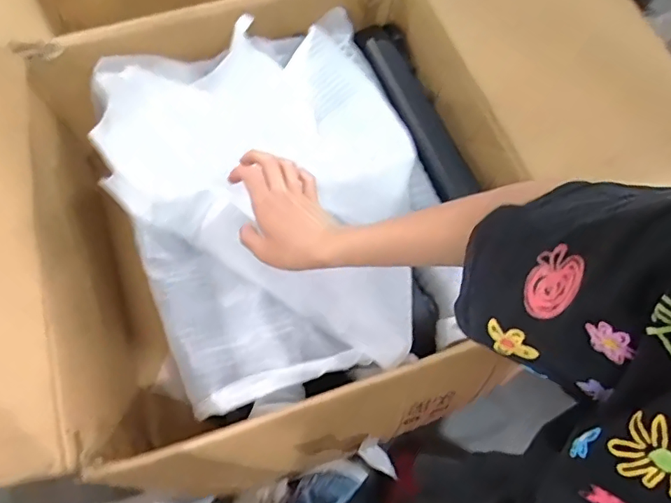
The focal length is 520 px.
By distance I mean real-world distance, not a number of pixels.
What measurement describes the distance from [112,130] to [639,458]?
0.623m

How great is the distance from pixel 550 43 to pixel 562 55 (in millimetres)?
38

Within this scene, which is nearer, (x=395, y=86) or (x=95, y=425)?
(x=95, y=425)

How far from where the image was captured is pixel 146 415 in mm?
764

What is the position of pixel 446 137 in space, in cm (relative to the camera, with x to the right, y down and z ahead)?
(15.2, -15.7, 72.4)

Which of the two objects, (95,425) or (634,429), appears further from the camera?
(95,425)

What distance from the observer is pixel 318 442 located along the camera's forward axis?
0.607m

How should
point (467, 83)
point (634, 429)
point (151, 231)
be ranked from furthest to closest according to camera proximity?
1. point (467, 83)
2. point (151, 231)
3. point (634, 429)

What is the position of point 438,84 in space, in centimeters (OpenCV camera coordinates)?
(14.8, -24.2, 75.9)

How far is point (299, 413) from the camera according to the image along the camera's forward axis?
0.537 meters

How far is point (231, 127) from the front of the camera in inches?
26.85

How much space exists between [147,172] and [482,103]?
43.7 centimetres

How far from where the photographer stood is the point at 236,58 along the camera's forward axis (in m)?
0.699

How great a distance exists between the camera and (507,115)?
2.164ft

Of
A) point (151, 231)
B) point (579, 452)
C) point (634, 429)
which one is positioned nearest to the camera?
point (634, 429)

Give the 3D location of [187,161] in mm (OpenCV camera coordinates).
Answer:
(-189, -115, 667)

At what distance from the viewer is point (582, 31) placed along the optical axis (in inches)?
25.35

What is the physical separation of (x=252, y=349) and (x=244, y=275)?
0.089 meters

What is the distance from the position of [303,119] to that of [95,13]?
0.967 meters

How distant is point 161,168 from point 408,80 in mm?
368

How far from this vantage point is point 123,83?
0.636 meters

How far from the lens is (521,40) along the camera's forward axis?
672 millimetres

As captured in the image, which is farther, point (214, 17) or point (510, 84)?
point (214, 17)
